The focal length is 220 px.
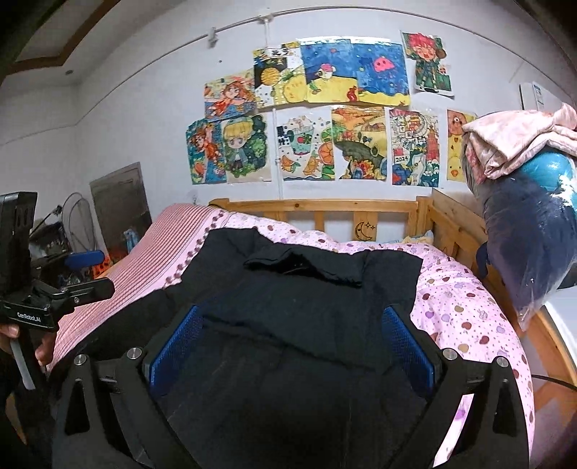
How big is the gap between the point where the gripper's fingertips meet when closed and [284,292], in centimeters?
23.1

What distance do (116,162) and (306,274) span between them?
178.3cm

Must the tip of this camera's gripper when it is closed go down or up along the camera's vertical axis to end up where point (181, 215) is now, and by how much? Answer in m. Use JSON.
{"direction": "up", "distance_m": 0.122}

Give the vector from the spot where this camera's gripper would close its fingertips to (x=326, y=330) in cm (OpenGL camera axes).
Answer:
(5.0, -9.1, -17.1)

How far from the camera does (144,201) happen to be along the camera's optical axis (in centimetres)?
133.2

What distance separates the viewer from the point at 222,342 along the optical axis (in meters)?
0.296

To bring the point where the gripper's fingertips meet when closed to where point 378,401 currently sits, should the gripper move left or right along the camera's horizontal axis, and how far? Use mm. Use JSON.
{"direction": "right", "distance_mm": 108}

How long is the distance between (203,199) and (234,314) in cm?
104.6

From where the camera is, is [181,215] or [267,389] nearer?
[267,389]

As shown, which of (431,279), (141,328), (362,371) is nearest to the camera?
(362,371)

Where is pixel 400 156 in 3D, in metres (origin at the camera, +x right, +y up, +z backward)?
(0.513, 0.406, -0.889)

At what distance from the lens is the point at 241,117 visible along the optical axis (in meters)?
0.971

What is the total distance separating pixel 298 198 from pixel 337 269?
712mm

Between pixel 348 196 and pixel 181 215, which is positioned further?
pixel 348 196

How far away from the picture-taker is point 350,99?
82.7cm

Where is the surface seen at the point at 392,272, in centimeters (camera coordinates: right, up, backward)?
(20.2, -5.9, -40.4)

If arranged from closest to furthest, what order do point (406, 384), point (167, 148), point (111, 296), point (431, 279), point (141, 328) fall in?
point (111, 296) → point (406, 384) → point (141, 328) → point (431, 279) → point (167, 148)

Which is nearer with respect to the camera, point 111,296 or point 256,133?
point 111,296

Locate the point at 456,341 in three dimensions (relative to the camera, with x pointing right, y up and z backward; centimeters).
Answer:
(24.9, -14.9, -23.8)

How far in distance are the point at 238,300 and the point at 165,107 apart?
4.368ft

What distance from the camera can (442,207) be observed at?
761 mm

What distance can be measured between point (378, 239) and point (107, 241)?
235.6 centimetres

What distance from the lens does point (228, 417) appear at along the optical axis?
0.175m

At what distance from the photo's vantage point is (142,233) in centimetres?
145.7

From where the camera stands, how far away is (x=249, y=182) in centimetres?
111.0

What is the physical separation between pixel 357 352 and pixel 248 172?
1015 millimetres

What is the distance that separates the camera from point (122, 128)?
112.5cm
